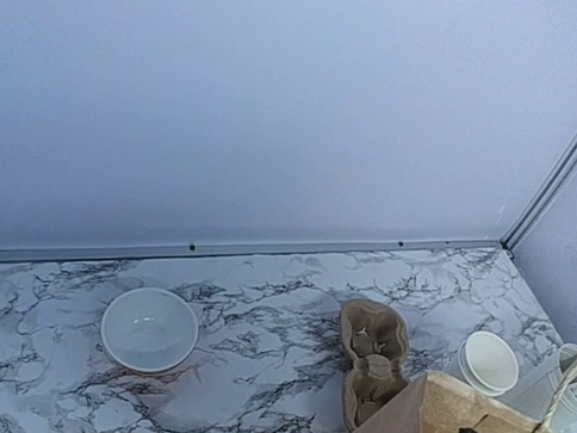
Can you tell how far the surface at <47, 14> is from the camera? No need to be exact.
~14 in
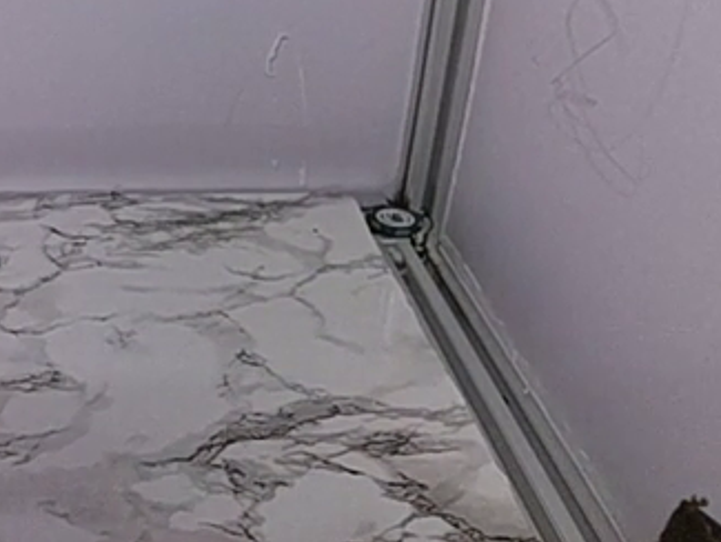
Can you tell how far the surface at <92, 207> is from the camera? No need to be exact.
~17 in
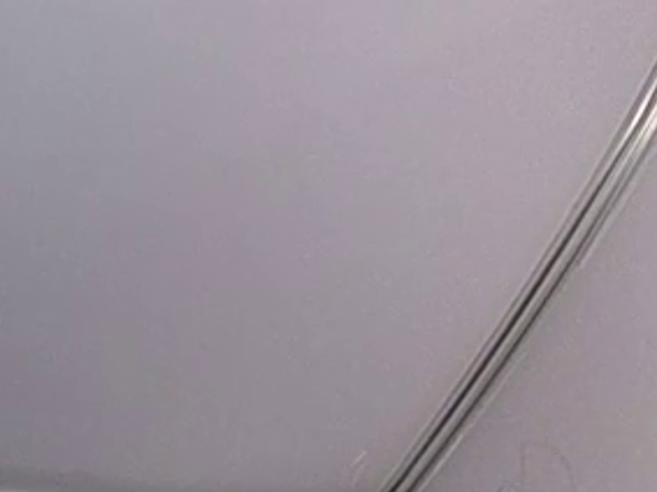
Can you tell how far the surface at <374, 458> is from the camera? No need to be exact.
~40 in
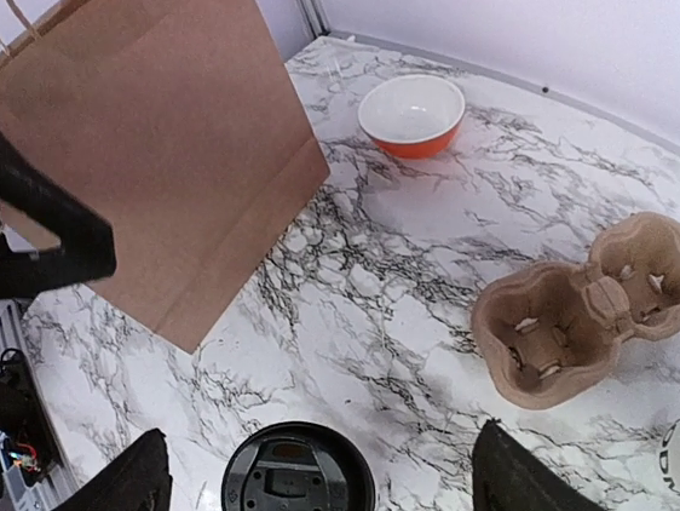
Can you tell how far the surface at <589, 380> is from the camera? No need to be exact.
~10 in
